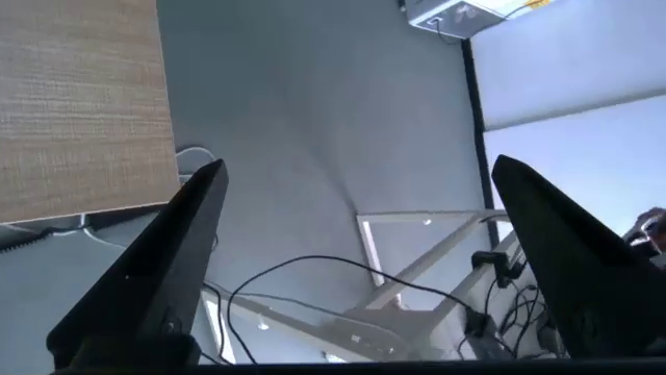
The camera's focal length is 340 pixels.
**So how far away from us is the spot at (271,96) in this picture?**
About 122 cm

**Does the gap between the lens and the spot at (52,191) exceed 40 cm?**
No

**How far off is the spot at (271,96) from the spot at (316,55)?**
About 30 cm

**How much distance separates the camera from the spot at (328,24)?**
About 142 cm

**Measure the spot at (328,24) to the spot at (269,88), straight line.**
About 44 cm

